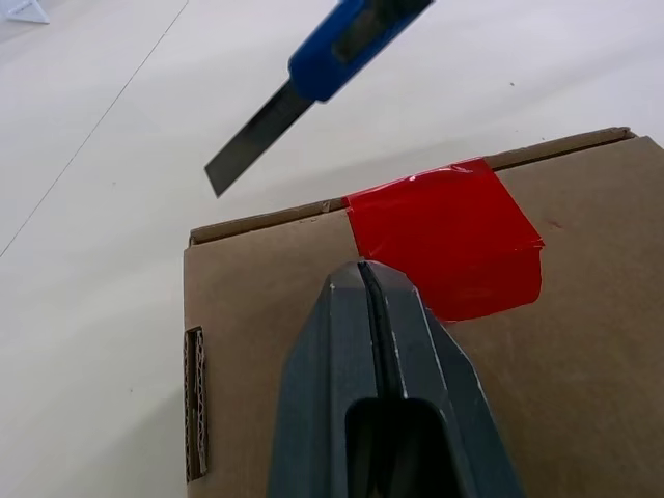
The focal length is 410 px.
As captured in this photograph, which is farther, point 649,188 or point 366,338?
point 649,188

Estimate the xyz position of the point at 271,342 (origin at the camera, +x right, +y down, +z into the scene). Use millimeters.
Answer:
(-14, 21, 94)

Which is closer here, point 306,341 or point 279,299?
point 306,341

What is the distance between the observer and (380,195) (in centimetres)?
11.8

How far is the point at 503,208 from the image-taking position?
10.9 cm

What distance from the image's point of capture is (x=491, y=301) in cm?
9.4

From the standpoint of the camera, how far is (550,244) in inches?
3.99

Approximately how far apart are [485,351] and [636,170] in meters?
0.07

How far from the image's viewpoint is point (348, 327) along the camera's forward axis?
0.07 m

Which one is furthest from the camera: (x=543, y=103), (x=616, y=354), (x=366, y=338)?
(x=543, y=103)

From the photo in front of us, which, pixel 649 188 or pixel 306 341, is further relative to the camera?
pixel 649 188

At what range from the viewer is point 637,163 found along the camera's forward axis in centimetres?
11.5

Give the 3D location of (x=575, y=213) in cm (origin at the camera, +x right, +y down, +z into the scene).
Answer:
(6.4, -1.0, 10.6)

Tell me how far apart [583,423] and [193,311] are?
9.1 cm

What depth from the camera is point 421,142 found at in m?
0.20

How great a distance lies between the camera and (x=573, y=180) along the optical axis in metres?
0.11

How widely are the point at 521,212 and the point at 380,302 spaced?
0.193 ft

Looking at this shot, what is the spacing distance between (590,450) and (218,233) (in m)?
0.10

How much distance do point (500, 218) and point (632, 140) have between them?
5.4cm

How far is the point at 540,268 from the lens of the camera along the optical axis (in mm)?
98

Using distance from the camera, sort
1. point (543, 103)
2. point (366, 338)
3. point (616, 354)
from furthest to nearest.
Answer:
1. point (543, 103)
2. point (616, 354)
3. point (366, 338)

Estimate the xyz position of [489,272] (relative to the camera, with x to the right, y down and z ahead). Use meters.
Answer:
(0.038, 0.005, 0.098)
